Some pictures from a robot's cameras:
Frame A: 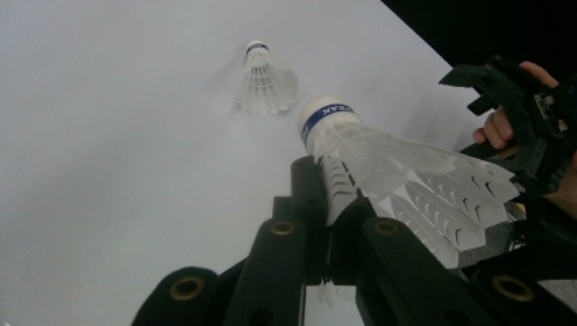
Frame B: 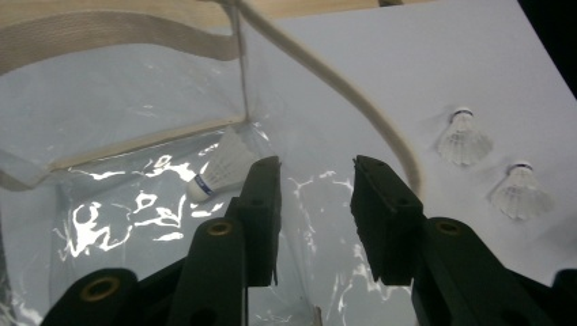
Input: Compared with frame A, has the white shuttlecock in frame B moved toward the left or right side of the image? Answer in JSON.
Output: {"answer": "right"}
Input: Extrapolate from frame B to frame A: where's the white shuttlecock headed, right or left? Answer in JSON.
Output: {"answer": "left"}
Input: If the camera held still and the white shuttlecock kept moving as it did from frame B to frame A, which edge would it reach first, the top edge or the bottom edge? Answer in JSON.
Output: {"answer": "the top edge"}
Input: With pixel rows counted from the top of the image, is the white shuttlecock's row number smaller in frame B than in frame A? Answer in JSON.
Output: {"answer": "no"}
